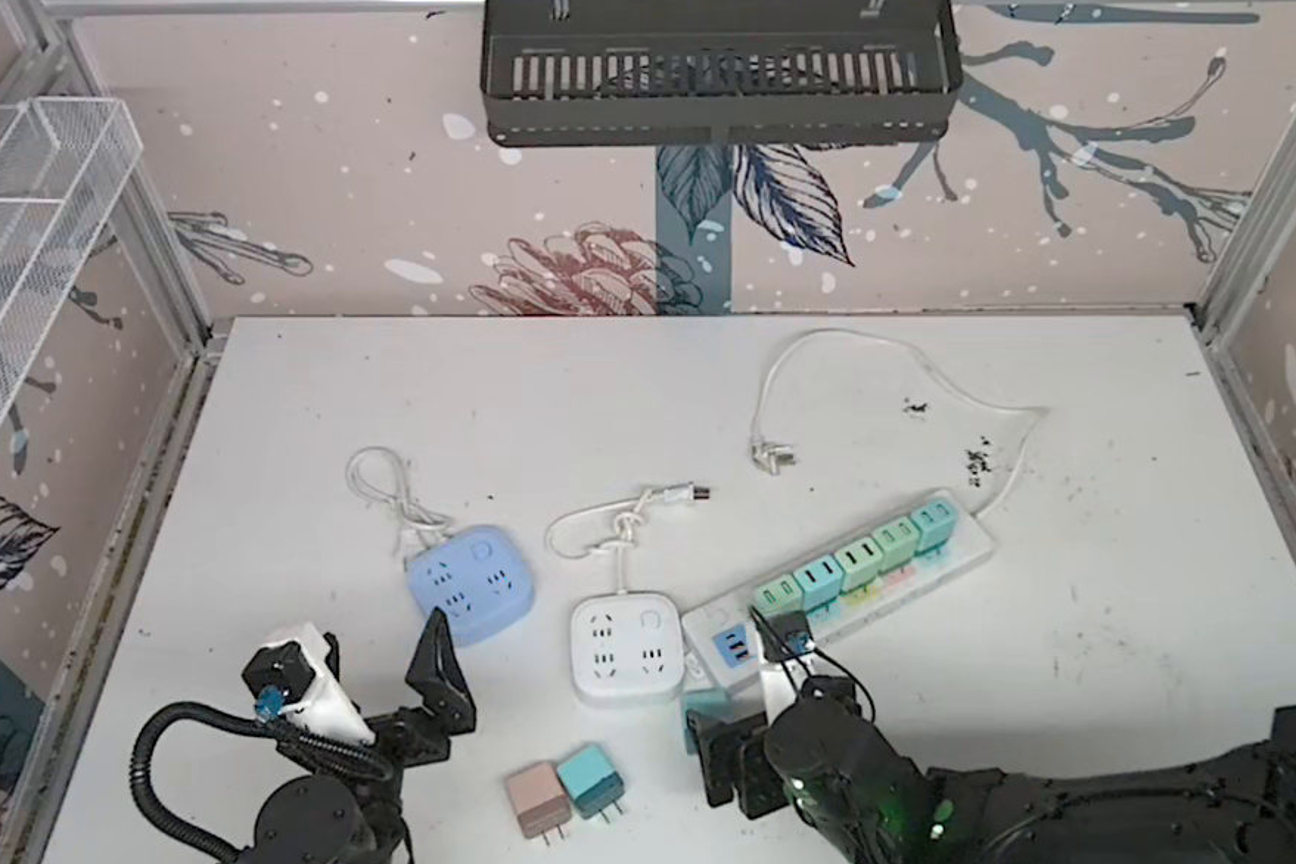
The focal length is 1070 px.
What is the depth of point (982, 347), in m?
1.209
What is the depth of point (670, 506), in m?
1.059
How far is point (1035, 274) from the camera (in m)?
1.225
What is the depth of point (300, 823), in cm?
60.6
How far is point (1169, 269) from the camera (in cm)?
122.3
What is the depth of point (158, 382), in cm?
123.3
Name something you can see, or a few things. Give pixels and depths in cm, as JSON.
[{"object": "teal charger beside pink", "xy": [593, 783], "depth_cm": 86.8}, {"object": "pink USB charger plug", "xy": [537, 793], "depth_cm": 87.0}]
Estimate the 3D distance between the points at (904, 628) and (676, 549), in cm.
22.6
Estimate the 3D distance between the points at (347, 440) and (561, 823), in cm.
47.9
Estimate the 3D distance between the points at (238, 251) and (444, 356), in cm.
25.9
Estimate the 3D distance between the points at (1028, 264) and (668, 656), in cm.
63.4
